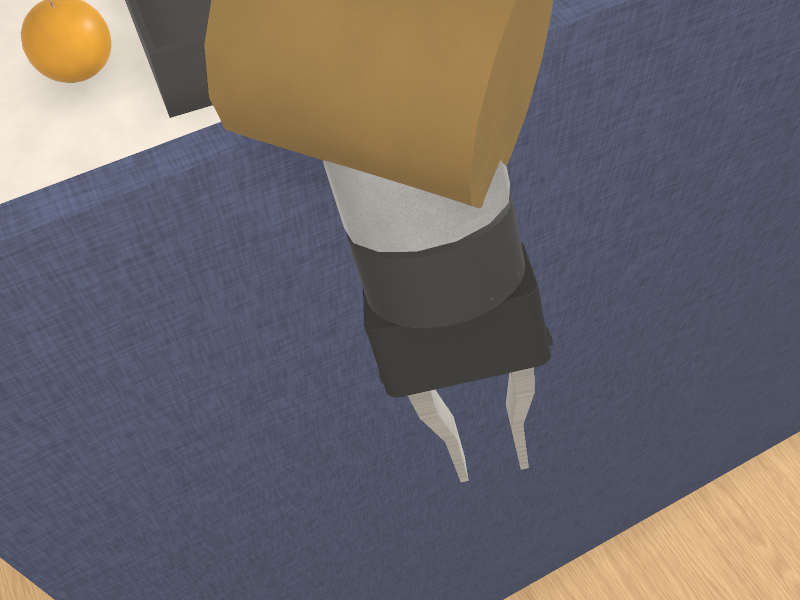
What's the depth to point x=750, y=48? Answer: around 520 millimeters
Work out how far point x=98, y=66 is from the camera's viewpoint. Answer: around 830 millimeters
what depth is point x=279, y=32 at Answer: around 306 millimeters
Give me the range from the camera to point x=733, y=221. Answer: around 704 millimeters
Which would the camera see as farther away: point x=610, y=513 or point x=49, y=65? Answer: point x=610, y=513
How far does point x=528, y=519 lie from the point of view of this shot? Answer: around 1104 millimeters
